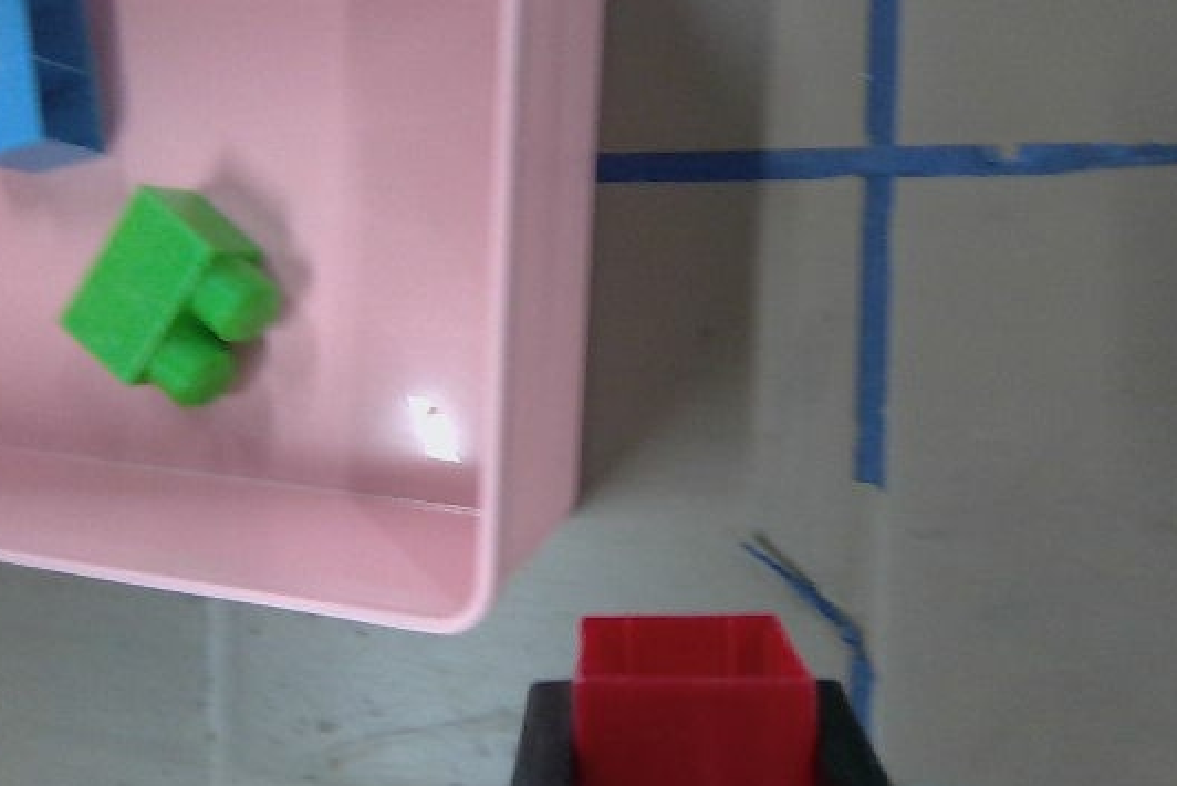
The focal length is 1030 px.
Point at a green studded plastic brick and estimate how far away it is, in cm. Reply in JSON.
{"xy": [173, 288], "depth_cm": 36.0}
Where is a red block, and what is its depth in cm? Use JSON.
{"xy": [695, 705], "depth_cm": 14.0}
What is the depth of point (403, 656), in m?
0.385
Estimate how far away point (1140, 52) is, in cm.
30.8
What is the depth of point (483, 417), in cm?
36.9
